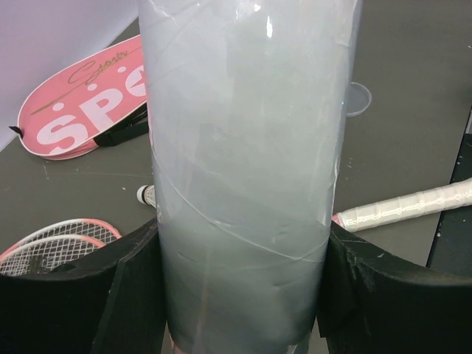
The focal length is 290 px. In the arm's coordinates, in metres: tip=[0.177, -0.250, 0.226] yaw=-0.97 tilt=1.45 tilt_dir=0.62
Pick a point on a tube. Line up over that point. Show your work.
Tube: at (243, 147)
Where the gripper would land: (241, 214)
Offset right in the image ≈ 0.017 m
Offset up in the image ≈ -0.020 m, ignoring height (the point only appears above the landing spot because of the viewpoint)
Image right, in the arm's axes = (cos(yaw), sin(yaw)) = (cos(-0.97), sin(-0.97)) = (0.565, -0.825)
Image up, in the arm's axes = (-sin(yaw), cos(yaw)) = (0.825, 0.565)
Move = offset right × image right + offset up × image up = 0.017 × (0.565, -0.825) + (-0.020) × (0.825, 0.565) = (-0.007, -0.025) m
New position = tip + move = (0.177, -0.250) + (-0.007, -0.025) = (0.170, -0.275) m
Distance to move = √((-0.007)² + (-0.025)²) = 0.026 m
Lined up to begin with (within 0.02 m)? 0.026 ≥ 0.02, so no
